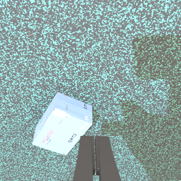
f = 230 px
What lateral correction lines the TCP up with the box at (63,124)?
Options: left by 27 mm | right by 27 mm
left by 27 mm

Estimate how much forward motion is left before the fingertips draw even with the box.
Options: 39 mm | 80 mm | 165 mm
80 mm

